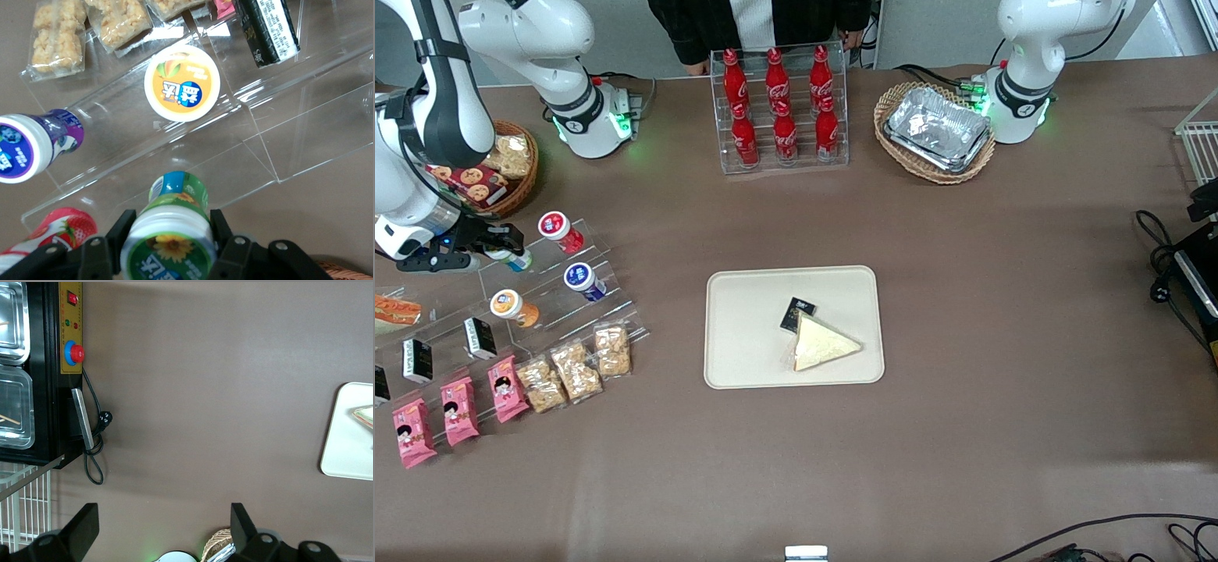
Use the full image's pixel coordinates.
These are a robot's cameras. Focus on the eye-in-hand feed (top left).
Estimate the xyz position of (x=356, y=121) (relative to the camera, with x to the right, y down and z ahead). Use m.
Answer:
(0.247, -0.028, 0.328)

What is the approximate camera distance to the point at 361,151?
340 mm

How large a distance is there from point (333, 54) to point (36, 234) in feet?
1.296

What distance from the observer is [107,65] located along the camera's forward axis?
12.59 inches

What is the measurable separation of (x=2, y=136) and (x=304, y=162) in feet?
1.207

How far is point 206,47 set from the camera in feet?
1.013

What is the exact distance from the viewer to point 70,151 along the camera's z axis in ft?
0.785

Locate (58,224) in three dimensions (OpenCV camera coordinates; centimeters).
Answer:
(-10.8, 6.9, 18.3)

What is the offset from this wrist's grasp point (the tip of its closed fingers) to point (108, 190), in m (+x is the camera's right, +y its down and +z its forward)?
(-0.070, -0.004, 0.066)

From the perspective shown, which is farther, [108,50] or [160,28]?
[160,28]

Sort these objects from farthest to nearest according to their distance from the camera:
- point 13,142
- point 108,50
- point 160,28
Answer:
point 160,28, point 108,50, point 13,142

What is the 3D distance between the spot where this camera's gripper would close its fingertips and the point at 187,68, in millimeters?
104

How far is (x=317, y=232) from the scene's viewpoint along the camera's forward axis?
371mm

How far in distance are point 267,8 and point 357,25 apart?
216 mm

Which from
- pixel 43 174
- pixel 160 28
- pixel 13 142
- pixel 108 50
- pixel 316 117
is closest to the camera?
pixel 13 142

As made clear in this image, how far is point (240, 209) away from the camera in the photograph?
366mm

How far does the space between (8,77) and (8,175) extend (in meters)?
0.230

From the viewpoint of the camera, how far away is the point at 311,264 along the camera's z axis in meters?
0.088

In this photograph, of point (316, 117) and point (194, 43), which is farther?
point (316, 117)

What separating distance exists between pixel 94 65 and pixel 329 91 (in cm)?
34.0

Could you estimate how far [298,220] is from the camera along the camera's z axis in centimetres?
36.8

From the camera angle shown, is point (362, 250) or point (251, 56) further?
point (362, 250)

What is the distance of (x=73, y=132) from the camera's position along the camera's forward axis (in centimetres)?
23.2

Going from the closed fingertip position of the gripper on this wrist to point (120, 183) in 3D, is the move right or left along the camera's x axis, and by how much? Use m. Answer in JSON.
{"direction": "left", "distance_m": 0.058}

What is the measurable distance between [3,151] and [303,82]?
353mm

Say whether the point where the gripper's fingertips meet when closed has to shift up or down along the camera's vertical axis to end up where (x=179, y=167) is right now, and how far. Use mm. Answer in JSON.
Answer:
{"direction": "up", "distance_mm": 28}

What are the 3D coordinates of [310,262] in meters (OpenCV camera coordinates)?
(0.049, 0.049, 0.089)
